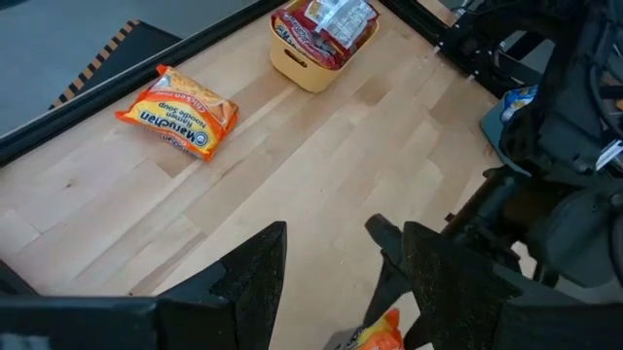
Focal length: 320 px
Q1. Estimate the true distance between pixel (75, 266) and pixel (150, 291).
A1. Approximately 8.8 cm.

Q2. Estimate the true distance between pixel (441, 95) and pixel (308, 306).
A2. Approximately 53.7 cm.

Q3. Estimate the true distance between pixel (524, 214) and pixel (329, 302).
A3. Approximately 27.5 cm.

Q4. Does pixel (329, 302) appear deeper in the image than pixel (75, 266)? Answer yes or no.
A4. yes

